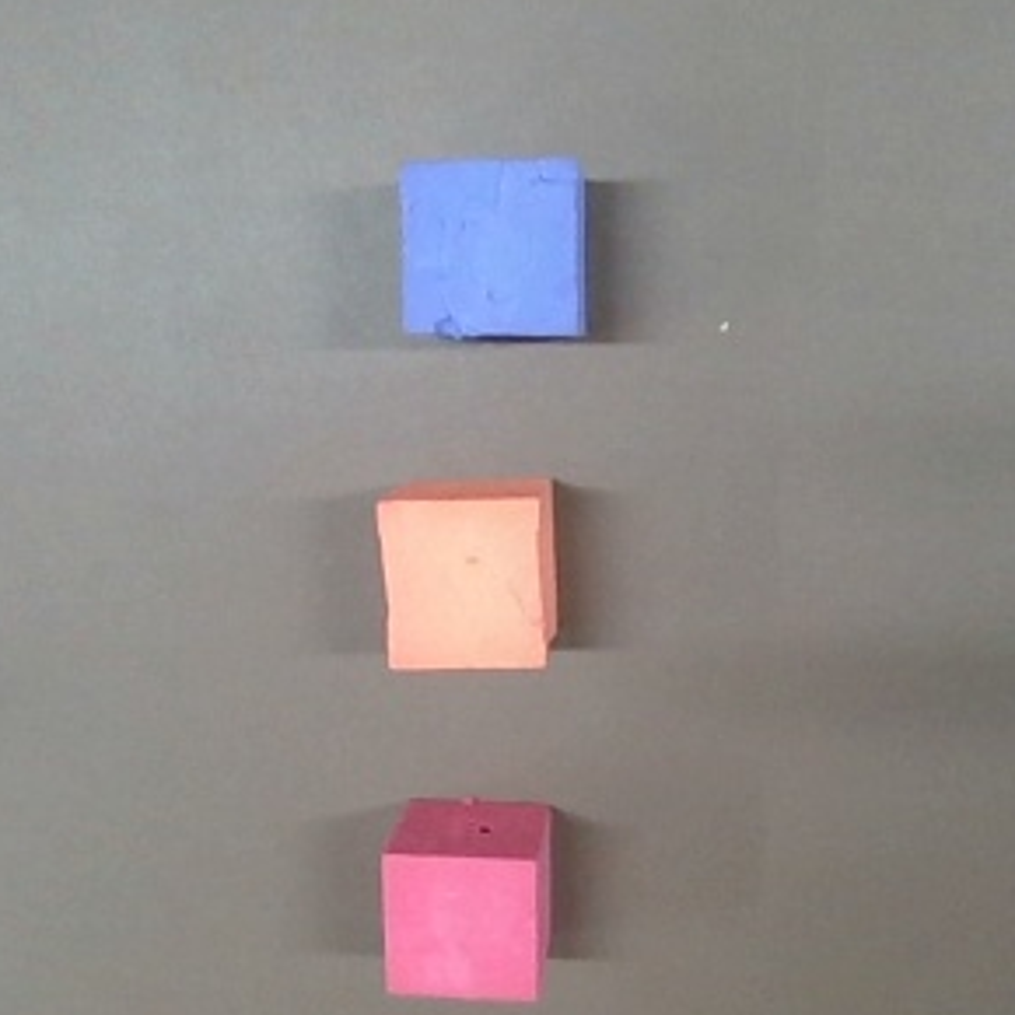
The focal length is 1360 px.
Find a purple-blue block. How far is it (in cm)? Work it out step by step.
Position in the image: (495, 229)
Edge pixels: (405, 252), (583, 247)
Apparent span = √((583 − 405)² + (252 − 247)²) = 178 px
True span ≈ 6.2 cm
Depth = focal length × true span ÷ apparent span = 1360 × 6.2 ÷ 178 = 47.4 cm
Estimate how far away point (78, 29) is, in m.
0.522
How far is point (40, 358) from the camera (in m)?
0.550
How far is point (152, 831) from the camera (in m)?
0.590
